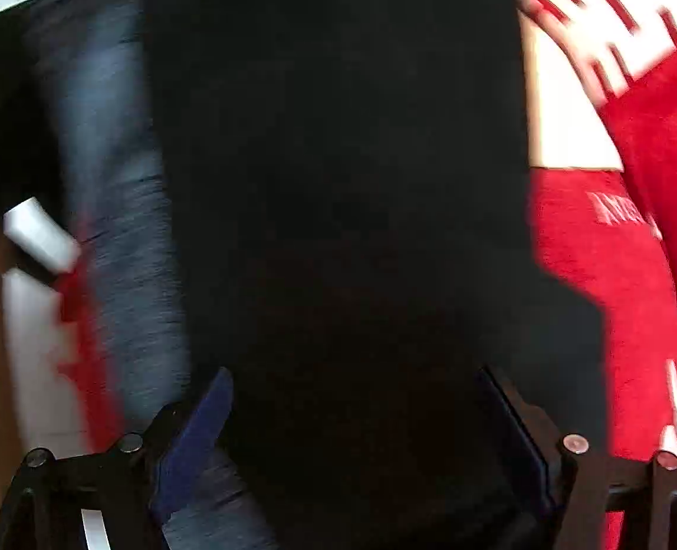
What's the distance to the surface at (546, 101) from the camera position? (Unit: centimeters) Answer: Roughly 26.6cm from the viewpoint.
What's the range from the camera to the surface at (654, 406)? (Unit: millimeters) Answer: Approximately 181mm.
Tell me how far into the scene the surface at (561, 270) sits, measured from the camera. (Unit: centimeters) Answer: Roughly 18.6cm.
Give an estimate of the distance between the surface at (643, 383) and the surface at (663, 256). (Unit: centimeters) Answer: Roughly 16.7cm in a straight line.
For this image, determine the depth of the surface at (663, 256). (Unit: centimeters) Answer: 26.0cm from the camera.
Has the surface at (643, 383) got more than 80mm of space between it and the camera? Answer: yep
